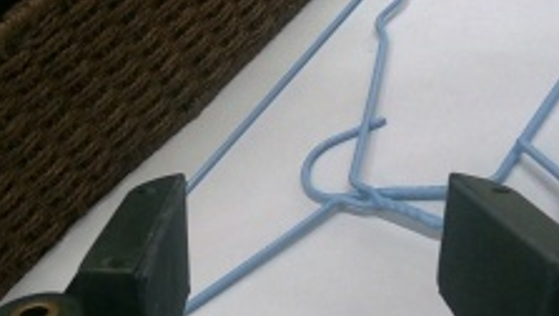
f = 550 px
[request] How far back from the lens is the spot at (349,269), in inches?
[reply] Approximately 9.6 in.
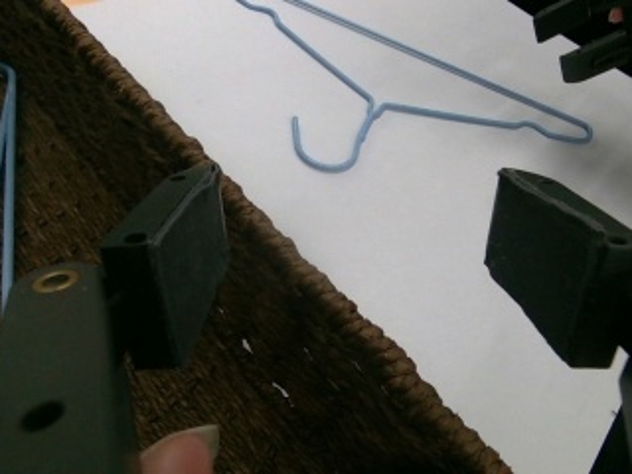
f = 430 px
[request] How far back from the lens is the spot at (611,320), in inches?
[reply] Approximately 3.1 in.
